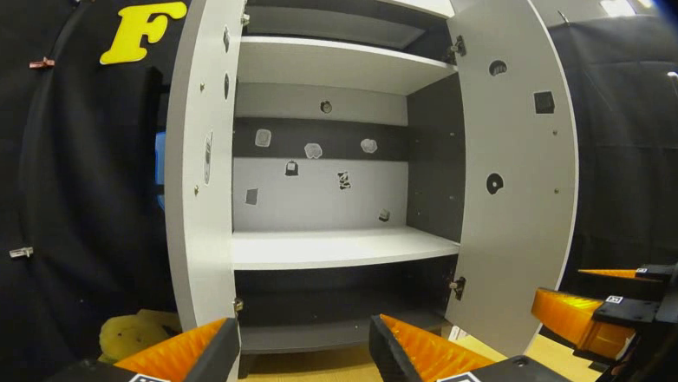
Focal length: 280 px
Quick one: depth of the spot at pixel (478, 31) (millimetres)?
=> 434
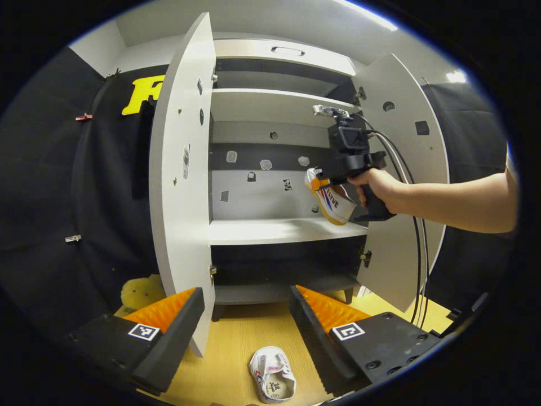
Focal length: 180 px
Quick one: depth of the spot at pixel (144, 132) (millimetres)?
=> 618
